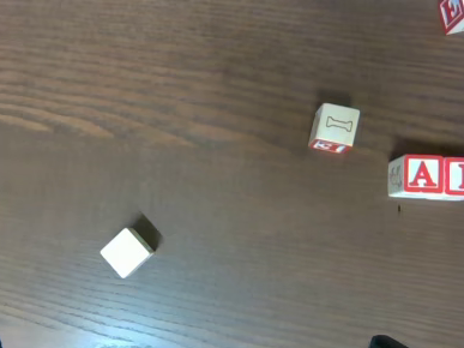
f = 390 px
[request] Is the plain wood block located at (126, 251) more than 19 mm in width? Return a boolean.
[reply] true
